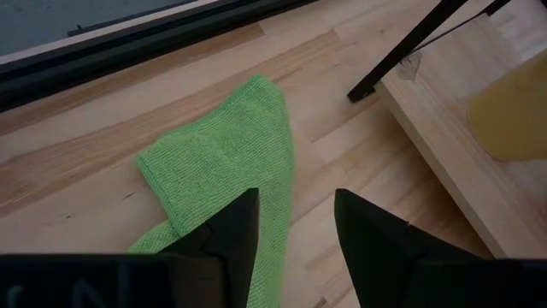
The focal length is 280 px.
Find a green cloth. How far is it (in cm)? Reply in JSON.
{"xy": [222, 175], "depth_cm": 19.0}
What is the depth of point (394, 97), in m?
0.241
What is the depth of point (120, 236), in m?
0.186
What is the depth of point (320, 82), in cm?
27.5
